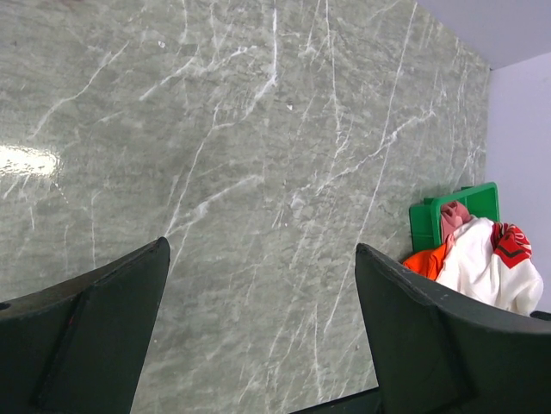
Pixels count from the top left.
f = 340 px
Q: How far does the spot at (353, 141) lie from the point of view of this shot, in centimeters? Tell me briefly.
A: 53.1 centimeters or so.
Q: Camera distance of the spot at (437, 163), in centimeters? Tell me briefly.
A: Approximately 67.8 centimeters.
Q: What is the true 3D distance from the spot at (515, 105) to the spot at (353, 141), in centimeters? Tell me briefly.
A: Close to 54.4 centimeters.
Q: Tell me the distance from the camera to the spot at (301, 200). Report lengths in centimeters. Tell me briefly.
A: About 46.8 centimeters from the camera.
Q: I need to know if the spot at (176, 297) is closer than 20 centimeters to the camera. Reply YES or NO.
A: NO
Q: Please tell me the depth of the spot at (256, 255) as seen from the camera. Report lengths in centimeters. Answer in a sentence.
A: It's about 42.5 centimeters away.
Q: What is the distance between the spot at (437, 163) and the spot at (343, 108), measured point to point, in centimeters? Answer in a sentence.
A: That's roughly 28.3 centimeters.
